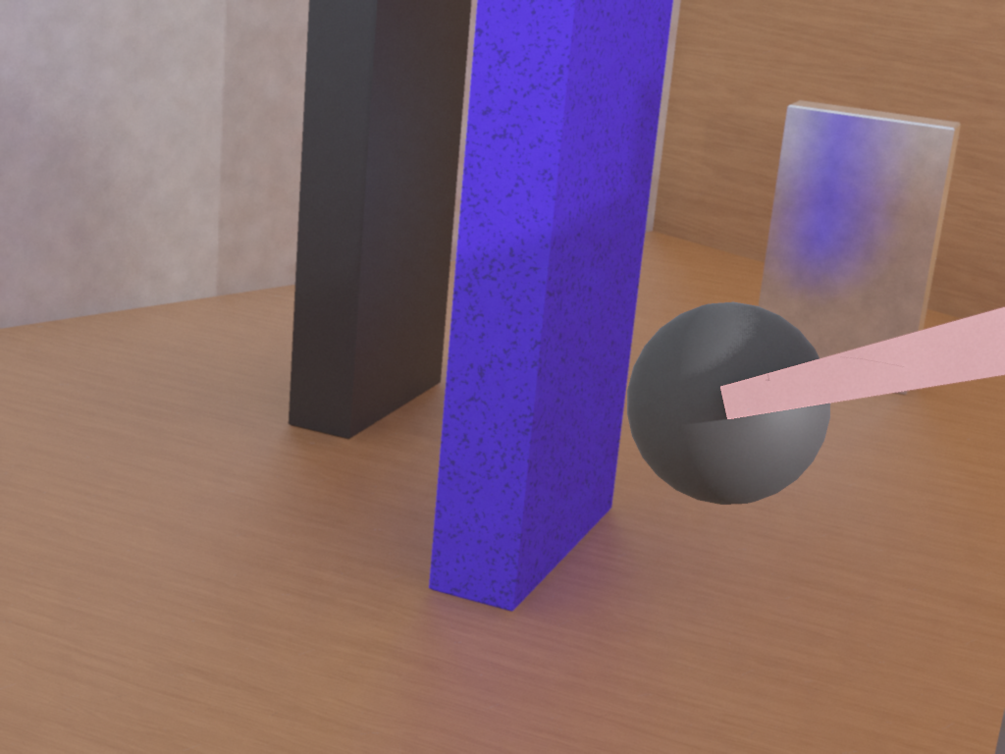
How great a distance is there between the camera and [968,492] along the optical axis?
3046mm

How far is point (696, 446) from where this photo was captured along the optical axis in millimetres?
338

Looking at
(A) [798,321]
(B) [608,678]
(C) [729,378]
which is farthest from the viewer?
(A) [798,321]

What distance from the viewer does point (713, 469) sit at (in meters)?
0.340

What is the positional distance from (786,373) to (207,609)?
6.767 ft

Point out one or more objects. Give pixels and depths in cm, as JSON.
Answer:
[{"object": "ball", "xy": [696, 412], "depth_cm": 33.7}]

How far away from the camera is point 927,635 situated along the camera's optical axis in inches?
95.48

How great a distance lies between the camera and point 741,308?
0.349 metres

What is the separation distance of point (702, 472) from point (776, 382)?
0.030m

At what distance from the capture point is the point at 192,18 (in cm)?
361.4

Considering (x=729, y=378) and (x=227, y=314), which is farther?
(x=227, y=314)

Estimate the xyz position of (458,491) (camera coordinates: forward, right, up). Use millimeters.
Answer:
(2351, -67, -175)

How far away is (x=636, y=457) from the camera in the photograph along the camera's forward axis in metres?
3.062

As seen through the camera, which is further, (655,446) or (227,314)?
(227,314)

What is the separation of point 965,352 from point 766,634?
7.001 feet

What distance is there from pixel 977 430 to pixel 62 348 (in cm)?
204.2

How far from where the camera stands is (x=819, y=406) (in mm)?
343

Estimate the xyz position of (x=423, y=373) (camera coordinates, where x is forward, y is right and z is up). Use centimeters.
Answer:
(329.0, -17.0, 0.7)
